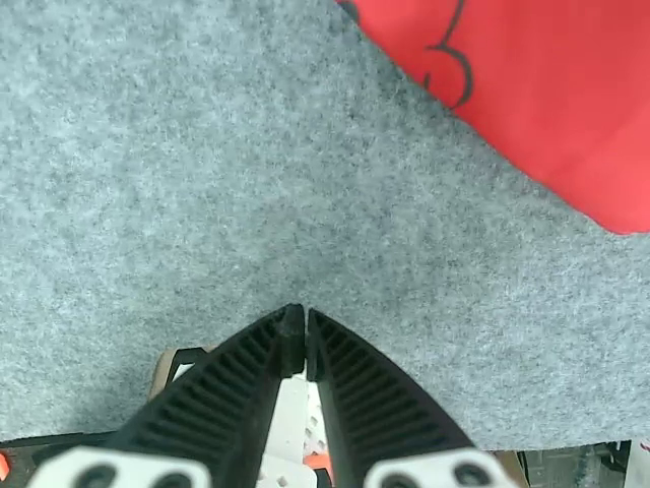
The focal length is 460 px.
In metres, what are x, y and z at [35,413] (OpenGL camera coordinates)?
(-0.165, -0.100, -0.265)

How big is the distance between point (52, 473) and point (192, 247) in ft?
0.487

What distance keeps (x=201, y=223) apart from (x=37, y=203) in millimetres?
74

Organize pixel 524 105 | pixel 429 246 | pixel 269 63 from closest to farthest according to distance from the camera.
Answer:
pixel 524 105 → pixel 269 63 → pixel 429 246

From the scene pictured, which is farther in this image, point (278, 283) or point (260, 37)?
point (278, 283)

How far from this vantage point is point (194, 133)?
0.625ft

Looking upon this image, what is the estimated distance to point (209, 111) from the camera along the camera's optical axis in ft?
0.611

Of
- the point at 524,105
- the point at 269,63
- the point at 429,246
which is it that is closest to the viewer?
the point at 524,105

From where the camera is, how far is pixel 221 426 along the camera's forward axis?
8.7cm

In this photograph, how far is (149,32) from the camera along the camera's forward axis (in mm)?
174

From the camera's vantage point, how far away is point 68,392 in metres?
0.257

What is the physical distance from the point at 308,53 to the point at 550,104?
0.088 metres

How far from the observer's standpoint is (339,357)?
0.112 metres

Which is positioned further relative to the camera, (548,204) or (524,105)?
(548,204)

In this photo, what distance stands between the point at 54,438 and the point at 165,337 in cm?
10.9

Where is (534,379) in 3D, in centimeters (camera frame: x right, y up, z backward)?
(11.0, -7.2, -23.8)

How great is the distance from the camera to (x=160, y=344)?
9.37 inches

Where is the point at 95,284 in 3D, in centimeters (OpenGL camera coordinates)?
(-11.0, -2.1, -22.5)

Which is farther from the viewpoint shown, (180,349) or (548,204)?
(180,349)

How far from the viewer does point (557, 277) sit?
21.3 cm

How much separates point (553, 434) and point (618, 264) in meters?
0.105

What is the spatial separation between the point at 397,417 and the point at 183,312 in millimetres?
162

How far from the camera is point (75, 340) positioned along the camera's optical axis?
0.788 ft
